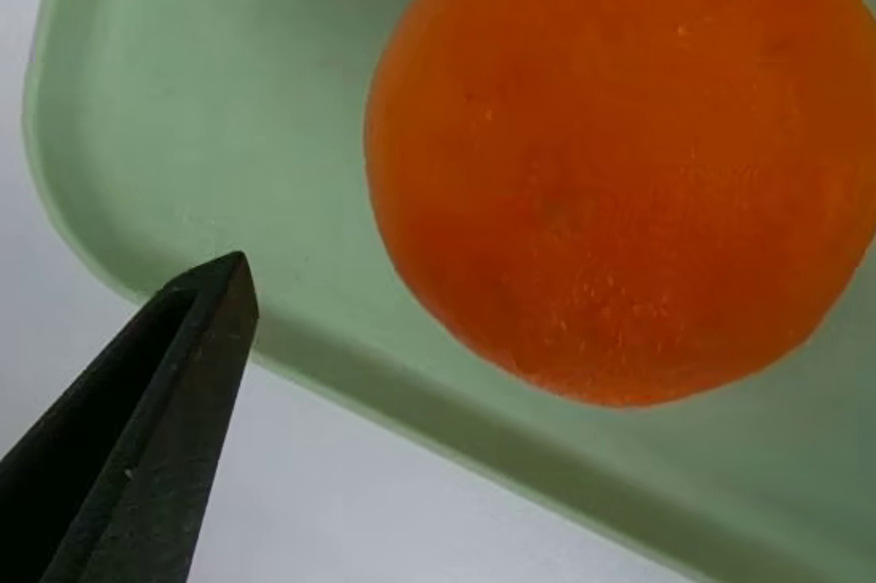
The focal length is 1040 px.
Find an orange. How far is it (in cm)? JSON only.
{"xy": [636, 112], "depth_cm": 11.7}
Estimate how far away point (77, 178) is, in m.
0.213
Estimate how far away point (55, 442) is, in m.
0.087
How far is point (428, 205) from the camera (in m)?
0.129
